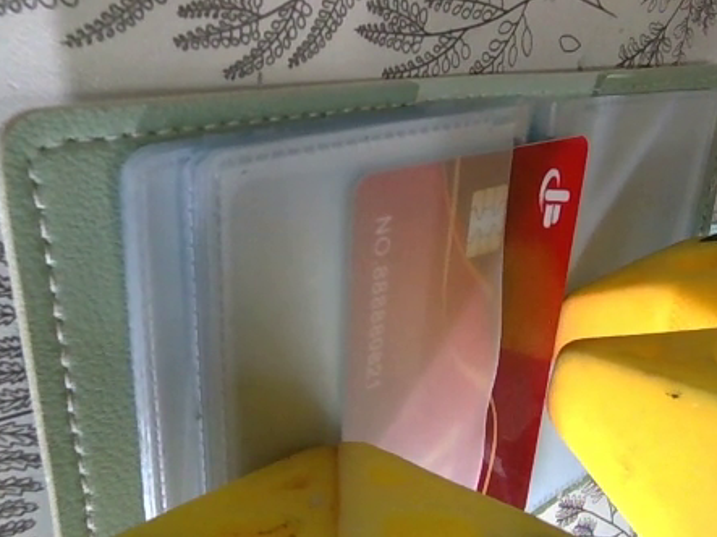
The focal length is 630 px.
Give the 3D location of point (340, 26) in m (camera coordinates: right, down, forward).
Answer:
(-0.002, -0.033, 0.085)

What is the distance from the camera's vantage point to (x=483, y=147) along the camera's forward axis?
0.329 feet

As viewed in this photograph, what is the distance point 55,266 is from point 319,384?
0.04m

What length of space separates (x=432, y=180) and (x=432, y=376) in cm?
3.4

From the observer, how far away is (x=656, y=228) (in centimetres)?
15.3

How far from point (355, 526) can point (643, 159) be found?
10.9 cm

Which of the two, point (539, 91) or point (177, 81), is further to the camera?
point (539, 91)

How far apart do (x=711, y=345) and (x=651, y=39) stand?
7.1 cm

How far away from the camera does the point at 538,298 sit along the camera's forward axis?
120 millimetres

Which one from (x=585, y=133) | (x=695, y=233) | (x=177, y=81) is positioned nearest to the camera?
(x=177, y=81)

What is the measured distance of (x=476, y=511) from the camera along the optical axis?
0.07 metres

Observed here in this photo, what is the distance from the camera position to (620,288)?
12.3 cm

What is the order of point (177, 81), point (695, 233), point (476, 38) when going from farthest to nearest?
point (695, 233), point (476, 38), point (177, 81)

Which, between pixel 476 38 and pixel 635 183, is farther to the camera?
pixel 635 183

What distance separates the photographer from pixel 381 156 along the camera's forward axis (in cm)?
8.6

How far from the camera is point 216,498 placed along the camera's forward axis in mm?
75

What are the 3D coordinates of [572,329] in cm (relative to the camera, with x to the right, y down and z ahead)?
(4.2, 1.2, 12.8)

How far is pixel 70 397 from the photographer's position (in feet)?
0.24

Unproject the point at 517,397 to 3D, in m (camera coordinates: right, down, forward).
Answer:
(0.031, 0.025, 0.127)

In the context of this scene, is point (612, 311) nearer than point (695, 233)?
Yes

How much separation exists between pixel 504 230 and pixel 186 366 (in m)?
0.06

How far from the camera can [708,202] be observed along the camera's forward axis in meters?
0.17

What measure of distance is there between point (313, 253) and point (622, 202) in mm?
85
